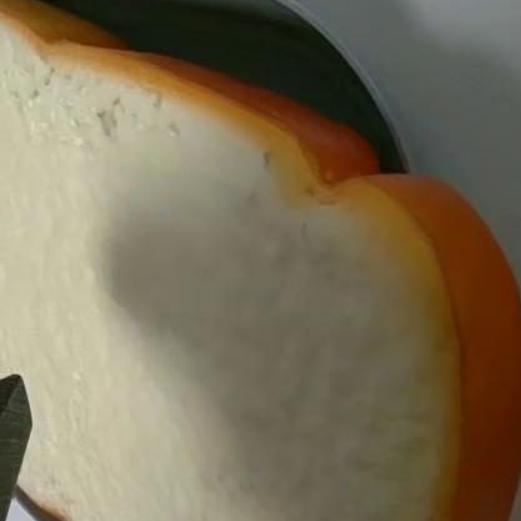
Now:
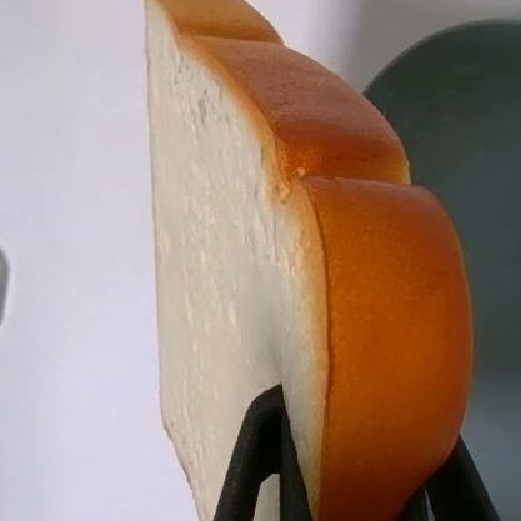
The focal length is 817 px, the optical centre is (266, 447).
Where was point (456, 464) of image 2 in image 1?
on the gripper
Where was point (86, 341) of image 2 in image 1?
out of view
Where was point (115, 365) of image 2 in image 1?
out of view
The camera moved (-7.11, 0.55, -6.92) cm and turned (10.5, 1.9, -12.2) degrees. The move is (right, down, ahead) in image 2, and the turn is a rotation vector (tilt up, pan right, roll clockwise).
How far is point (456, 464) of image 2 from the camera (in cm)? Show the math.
In image 1: it moves with the camera, so can't triangulate
Estimated depth ≈ 10.9 cm
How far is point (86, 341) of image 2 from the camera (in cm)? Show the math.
In image 1: out of view, so can't triangulate
Estimated depth ≈ 36.6 cm
